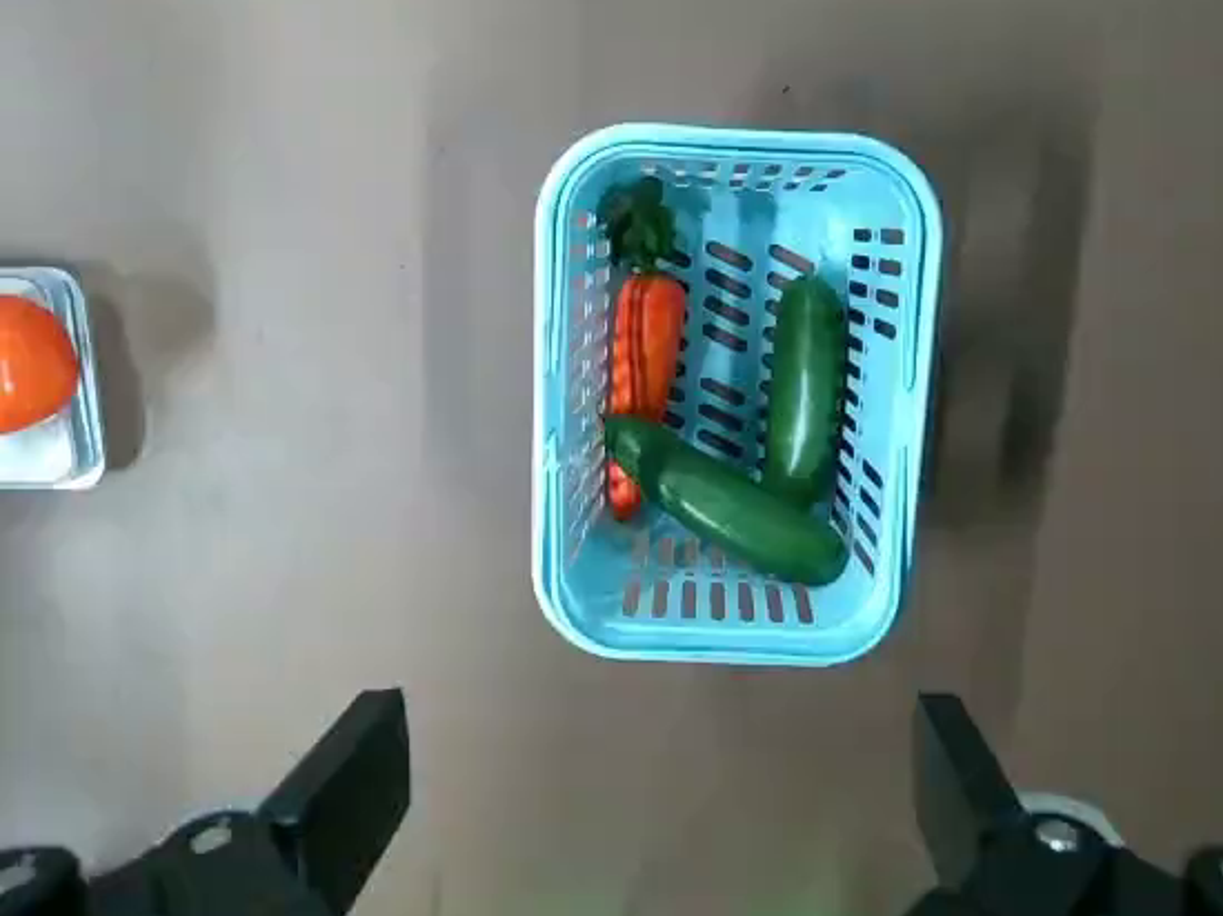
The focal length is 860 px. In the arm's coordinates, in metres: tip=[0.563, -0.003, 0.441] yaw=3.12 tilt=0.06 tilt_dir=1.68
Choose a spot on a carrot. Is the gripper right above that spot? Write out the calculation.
Carrot: pixel (643, 343)
Where the gripper would land: (699, 369)
Offset right in the image ≈ -0.033 m
Offset up in the image ≈ 0.022 m
Image right, in the arm's axes = (cos(yaw), sin(yaw)) = (cos(3.12), sin(3.12)) = (-1.000, 0.022)
Image up, in the arm's axes = (-sin(yaw), cos(yaw)) = (-0.022, -1.000)
Move = offset right × image right + offset up × image up = -0.033 × (-1.000, 0.022) + 0.022 × (-0.022, -1.000) = (0.033, -0.023) m
Target = tip + move = (0.563, -0.003) + (0.033, -0.023) = (0.596, -0.026) m
Distance to move = √(0.033² + (-0.023)²) = 0.040 m
Lined up (within 0.02 m)? 0.040 ≥ 0.02, so no
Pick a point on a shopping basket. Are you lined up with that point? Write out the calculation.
Shopping basket: pixel (737, 396)
Where the gripper would land: (699, 369)
Offset right in the image ≈ 0.025 m
Offset up in the image ≈ -0.018 m
Image right, in the arm's axes = (cos(yaw), sin(yaw)) = (cos(3.12), sin(3.12)) = (-1.000, 0.022)
Image up, in the arm's axes = (-sin(yaw), cos(yaw)) = (-0.022, -1.000)
Move = offset right × image right + offset up × image up = 0.025 × (-1.000, 0.022) + (-0.018) × (-0.022, -1.000) = (-0.025, 0.019) m
Target = tip + move = (0.563, -0.003) + (-0.025, 0.019) = (0.538, 0.016) m
Distance to move = √((-0.025)² + 0.019²) = 0.031 m
Lined up (within 0.02 m)? 0.031 ≥ 0.02, so no
